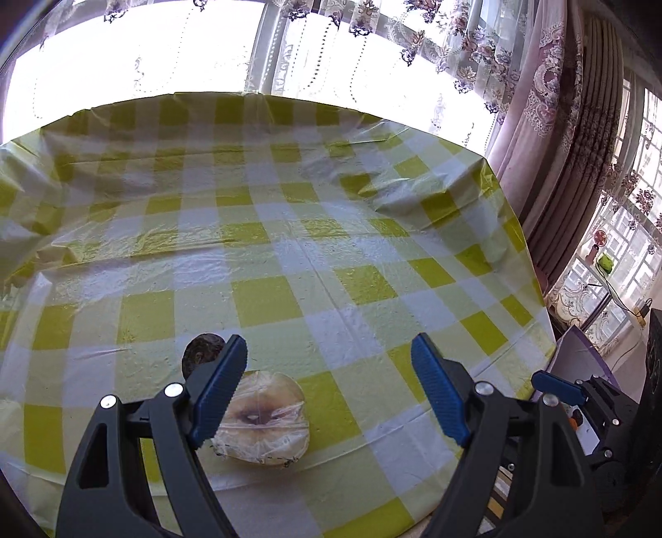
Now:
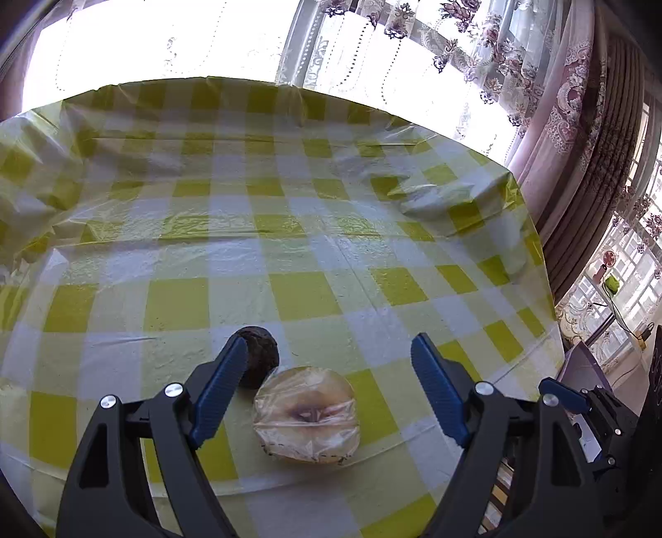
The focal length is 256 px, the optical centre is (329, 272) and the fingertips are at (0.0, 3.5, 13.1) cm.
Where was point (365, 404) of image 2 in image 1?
[324, 407]
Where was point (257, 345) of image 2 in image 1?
[209, 351]
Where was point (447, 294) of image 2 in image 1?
[419, 289]
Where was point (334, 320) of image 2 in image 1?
[294, 323]
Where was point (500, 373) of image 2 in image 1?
[480, 367]
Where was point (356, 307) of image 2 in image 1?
[317, 309]
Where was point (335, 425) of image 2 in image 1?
[282, 427]
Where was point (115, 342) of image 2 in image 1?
[93, 355]
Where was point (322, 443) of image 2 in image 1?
[269, 445]
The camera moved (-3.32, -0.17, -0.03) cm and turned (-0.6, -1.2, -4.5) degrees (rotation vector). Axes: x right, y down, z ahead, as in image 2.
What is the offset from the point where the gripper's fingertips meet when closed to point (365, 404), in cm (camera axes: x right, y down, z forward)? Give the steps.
Same point in image 1: (324, 407)
Lens distortion: too large to triangulate
Estimated depth ~ 16.5 cm
Right of the camera ~ 2.5 cm
Down from the camera ~ 9.5 cm
From the fingertips = (right, down, depth) - fingertips = (2.5, 9.5, 16.5) - (0.0, 3.5, 13.1) = (2.5, 6.0, 3.4) cm
If I closed now, would that point be between the fingertips? no
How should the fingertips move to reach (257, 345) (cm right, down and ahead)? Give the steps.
Same point in image 1: (209, 351)
Lens distortion: too large to triangulate
Estimated depth ~ 14.6 cm
Right of the camera ~ -4.4 cm
Down from the camera ~ 4.4 cm
From the fingertips = (right, down, depth) - fingertips = (-4.4, 4.4, 14.6) - (0.0, 3.5, 13.1) = (-4.4, 0.9, 1.5) cm
If I closed now, would that point be between the fingertips? maybe
